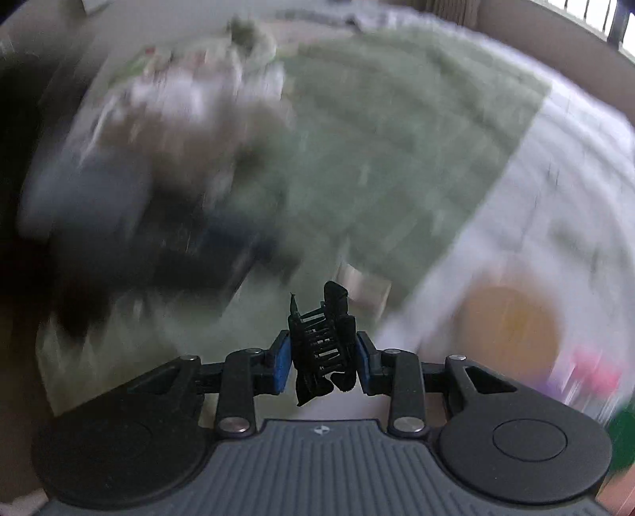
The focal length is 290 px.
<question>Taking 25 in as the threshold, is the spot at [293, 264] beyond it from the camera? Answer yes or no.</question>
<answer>no</answer>
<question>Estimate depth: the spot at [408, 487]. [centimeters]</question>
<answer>Somewhere near 3.9 cm.</answer>
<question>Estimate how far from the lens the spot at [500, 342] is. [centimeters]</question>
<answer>The depth is 13.1 cm.</answer>
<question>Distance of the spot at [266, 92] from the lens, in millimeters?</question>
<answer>About 263 mm from the camera.</answer>
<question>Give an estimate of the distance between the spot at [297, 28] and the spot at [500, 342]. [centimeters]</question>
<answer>Around 93.0 cm.</answer>
